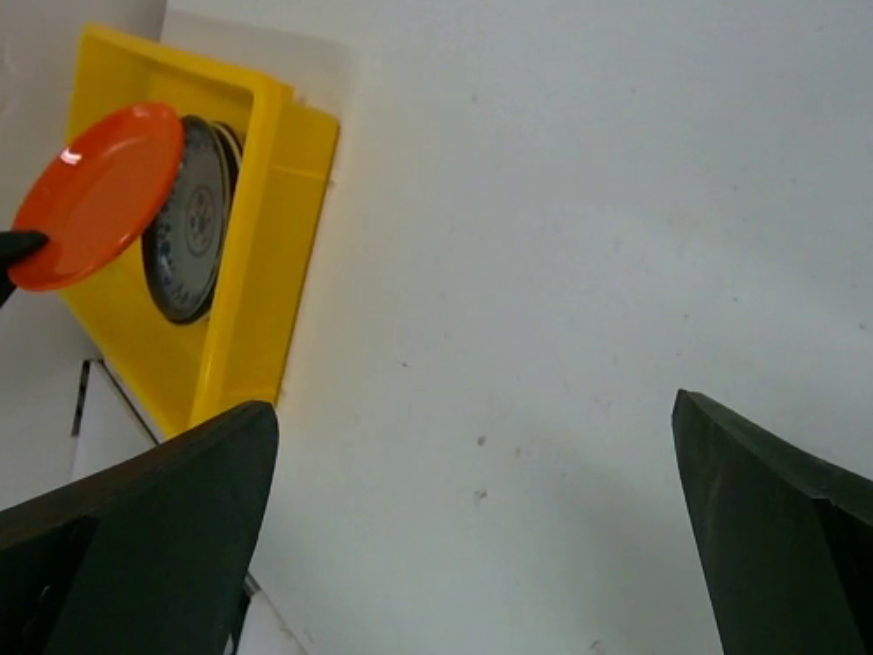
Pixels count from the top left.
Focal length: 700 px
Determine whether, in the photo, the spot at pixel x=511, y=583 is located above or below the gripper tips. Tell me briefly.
The spot at pixel x=511, y=583 appears below the gripper tips in the photo.
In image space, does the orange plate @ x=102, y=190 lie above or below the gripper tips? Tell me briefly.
In the camera image, the orange plate @ x=102, y=190 is above the gripper tips.
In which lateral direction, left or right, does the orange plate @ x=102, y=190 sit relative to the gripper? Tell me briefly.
The orange plate? left.
